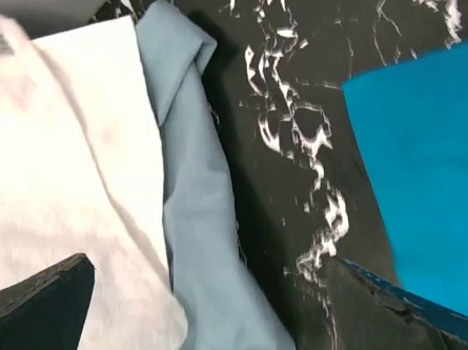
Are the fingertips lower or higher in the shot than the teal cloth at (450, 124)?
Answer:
lower
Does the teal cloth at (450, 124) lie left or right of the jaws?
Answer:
right
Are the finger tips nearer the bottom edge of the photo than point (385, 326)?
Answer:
no
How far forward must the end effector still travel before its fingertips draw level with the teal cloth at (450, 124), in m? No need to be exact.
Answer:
0.09
